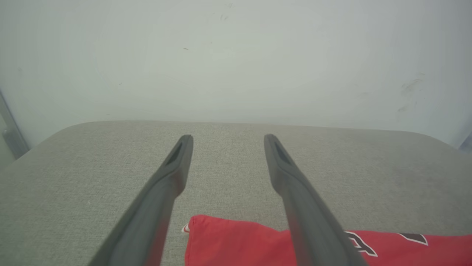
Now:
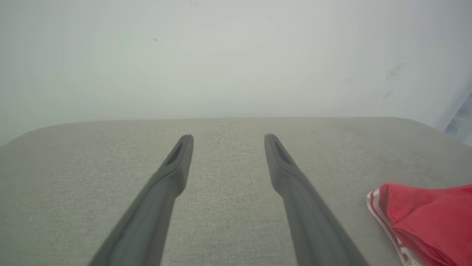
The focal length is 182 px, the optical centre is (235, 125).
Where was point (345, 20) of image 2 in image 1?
[364, 37]
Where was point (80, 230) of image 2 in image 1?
hidden
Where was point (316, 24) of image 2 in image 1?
[336, 40]
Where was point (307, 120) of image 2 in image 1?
[325, 130]
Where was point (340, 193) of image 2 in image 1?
[357, 198]
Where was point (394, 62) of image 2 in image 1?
[410, 78]
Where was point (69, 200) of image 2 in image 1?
[120, 188]
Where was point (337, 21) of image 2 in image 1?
[357, 37]
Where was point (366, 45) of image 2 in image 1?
[384, 61]
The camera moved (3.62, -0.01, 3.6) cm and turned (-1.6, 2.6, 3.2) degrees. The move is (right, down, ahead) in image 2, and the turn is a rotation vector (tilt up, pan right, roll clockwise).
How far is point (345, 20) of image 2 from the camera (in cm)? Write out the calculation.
Match in image 1: (364, 37)
Lens distortion: small
Without the rotation = (364, 37) rotated by (1.6, -2.6, -3.2) degrees = (349, 27)
Shift in y = 27 - 20 = 7 px, too small to triangulate
Estimated depth ≈ 54.3 cm
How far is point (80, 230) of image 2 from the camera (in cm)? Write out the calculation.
Match in image 1: hidden, so can't triangulate
Estimated depth ≈ 18.8 cm
